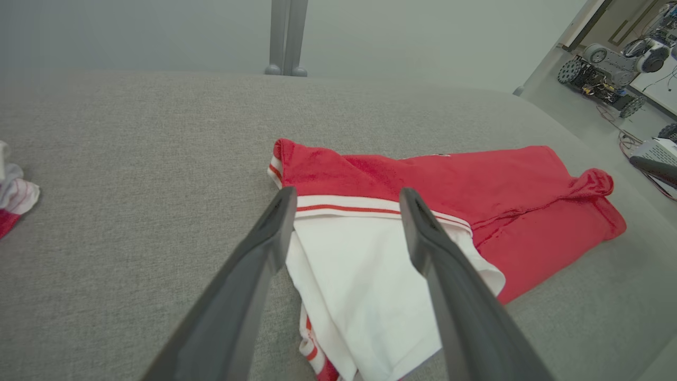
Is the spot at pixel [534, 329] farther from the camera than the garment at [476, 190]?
No.
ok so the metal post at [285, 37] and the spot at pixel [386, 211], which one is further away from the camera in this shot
The metal post at [285, 37], it's more distant.
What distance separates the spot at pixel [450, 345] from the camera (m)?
Depth: 0.063 m.
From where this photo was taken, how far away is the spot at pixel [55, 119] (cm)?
The camera is 23.2 cm from the spot at pixel [55, 119].
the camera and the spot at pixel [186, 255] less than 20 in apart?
Yes.
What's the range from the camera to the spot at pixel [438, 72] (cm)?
The camera is 86.7 cm from the spot at pixel [438, 72].
